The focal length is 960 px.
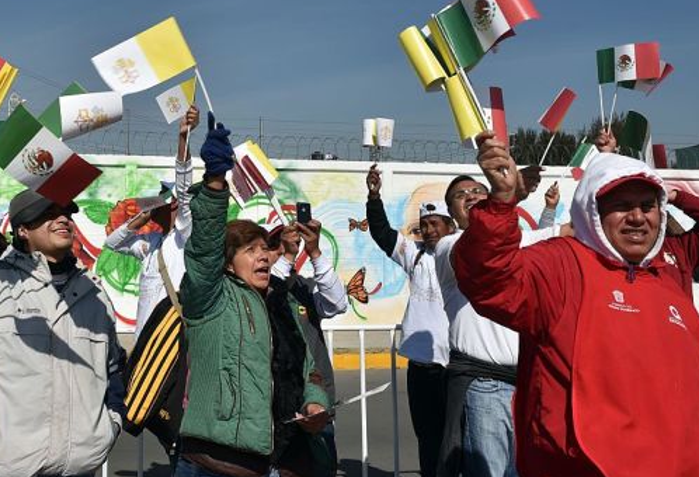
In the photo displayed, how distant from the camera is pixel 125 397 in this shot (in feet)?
13.1

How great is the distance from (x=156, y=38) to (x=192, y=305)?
1398mm

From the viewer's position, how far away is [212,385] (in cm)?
365

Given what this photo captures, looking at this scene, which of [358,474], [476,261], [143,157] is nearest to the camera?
[476,261]

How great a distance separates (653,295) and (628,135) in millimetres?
2339

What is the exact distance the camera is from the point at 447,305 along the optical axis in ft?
17.1

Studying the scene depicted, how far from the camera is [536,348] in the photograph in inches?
119

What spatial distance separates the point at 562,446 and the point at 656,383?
0.34 meters

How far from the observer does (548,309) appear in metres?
2.97

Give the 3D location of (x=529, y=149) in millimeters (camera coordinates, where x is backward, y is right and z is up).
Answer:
(-21897, 4101, 2031)

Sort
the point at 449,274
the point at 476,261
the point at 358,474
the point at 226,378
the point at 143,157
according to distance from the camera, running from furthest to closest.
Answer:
the point at 143,157
the point at 358,474
the point at 449,274
the point at 226,378
the point at 476,261

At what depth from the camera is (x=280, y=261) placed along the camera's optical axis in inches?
232

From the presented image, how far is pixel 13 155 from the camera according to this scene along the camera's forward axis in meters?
3.47

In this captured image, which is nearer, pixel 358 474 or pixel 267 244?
pixel 267 244

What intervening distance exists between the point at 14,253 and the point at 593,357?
2.33m

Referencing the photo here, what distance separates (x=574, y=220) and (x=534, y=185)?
196 cm

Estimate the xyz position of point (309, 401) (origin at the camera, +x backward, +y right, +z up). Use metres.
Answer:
(-3.88, -0.16, -0.66)

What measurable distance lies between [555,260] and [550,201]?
3.23 metres

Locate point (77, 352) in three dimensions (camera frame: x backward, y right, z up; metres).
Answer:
(-3.77, -1.08, -0.45)

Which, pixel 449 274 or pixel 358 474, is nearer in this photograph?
pixel 449 274

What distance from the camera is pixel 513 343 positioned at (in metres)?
4.84

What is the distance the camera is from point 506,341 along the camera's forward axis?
15.8ft

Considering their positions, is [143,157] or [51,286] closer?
[51,286]
